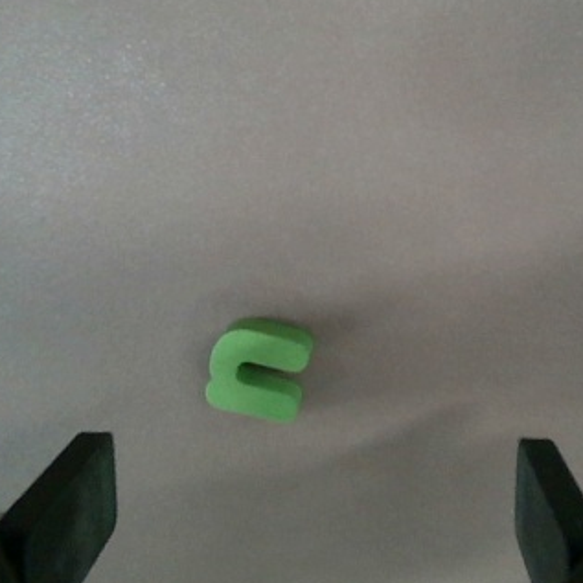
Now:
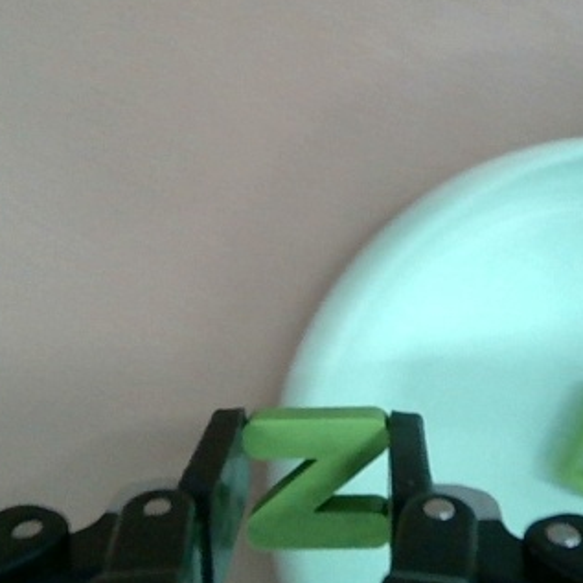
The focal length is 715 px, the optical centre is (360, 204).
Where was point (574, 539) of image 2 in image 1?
on the gripper
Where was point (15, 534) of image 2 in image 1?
on the gripper
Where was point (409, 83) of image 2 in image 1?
out of view
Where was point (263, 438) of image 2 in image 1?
moved
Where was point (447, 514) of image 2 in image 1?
on the gripper
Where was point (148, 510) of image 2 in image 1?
on the gripper
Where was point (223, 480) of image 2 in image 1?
on the gripper
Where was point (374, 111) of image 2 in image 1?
out of view
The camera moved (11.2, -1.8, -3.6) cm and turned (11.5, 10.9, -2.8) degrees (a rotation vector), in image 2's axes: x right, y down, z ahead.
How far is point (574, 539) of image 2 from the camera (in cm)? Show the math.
In image 1: it moves with the camera, so can't triangulate
Depth ≈ 10.7 cm
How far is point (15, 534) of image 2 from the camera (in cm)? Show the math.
In image 1: it moves with the camera, so can't triangulate
Depth ≈ 10.7 cm
